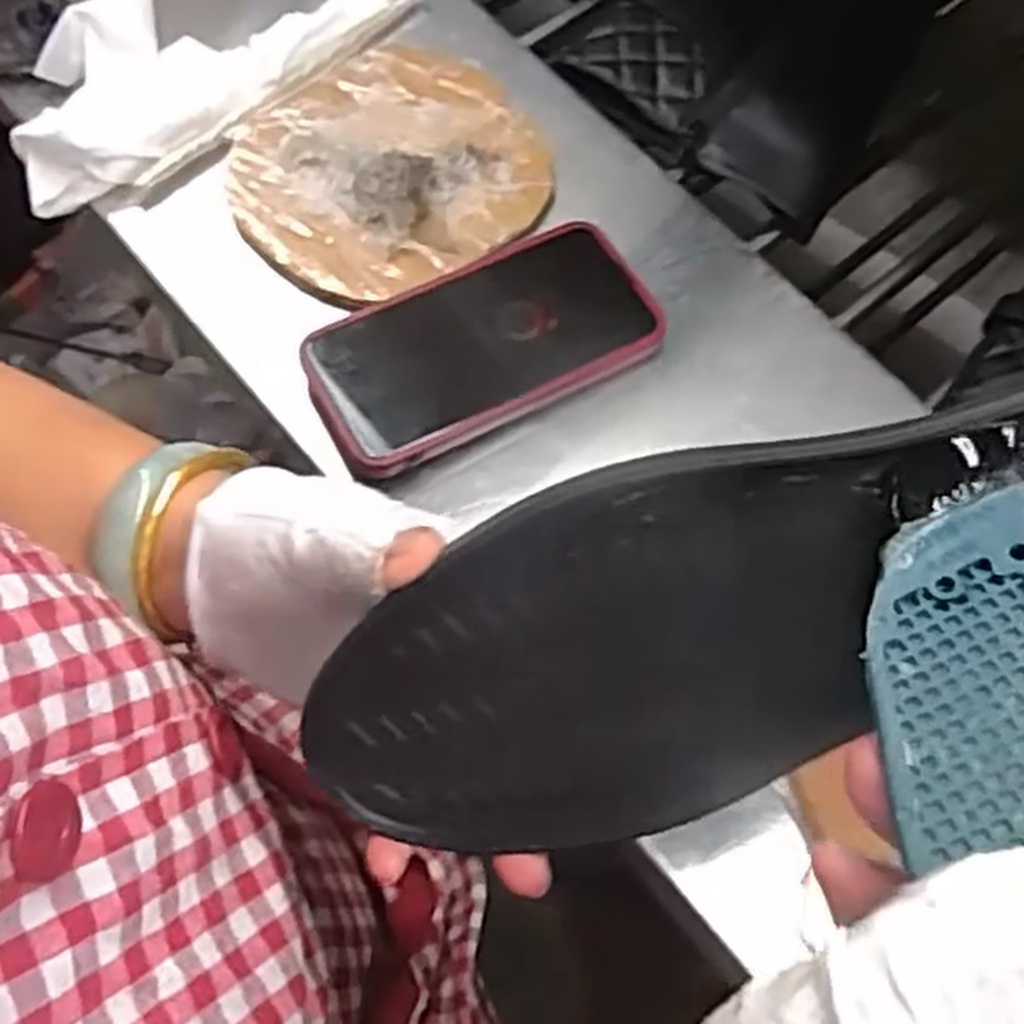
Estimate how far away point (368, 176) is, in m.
0.51
